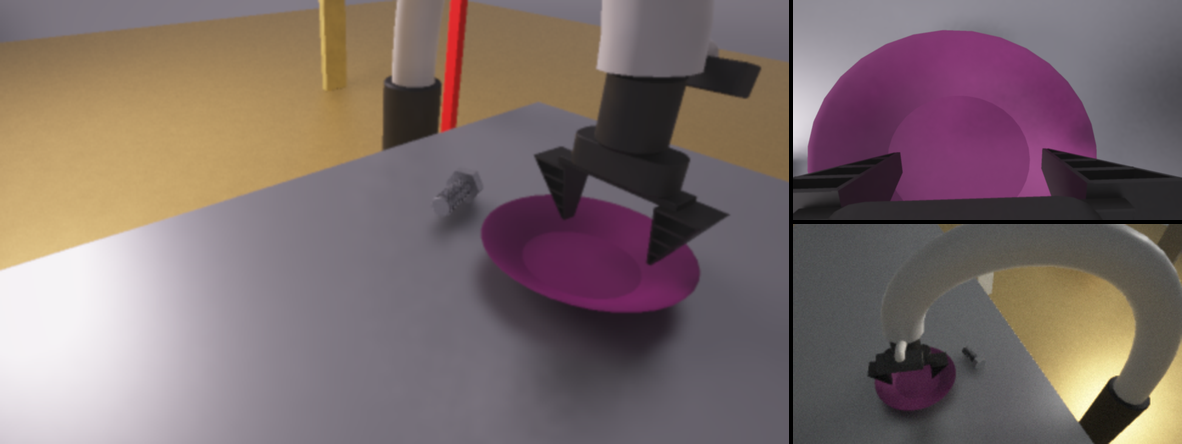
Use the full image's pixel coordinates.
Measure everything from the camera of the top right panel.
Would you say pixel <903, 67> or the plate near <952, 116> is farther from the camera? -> The plate near <952, 116> is deeper.
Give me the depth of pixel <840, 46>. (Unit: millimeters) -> It's 129 mm away.
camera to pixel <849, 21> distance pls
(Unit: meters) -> Close to 0.126 m.
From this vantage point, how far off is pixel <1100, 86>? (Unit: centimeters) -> 14.5 cm from the camera.
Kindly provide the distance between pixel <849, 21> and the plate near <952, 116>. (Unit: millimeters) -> roughly 81 mm
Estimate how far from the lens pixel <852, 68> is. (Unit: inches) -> Approximately 4.4 in.
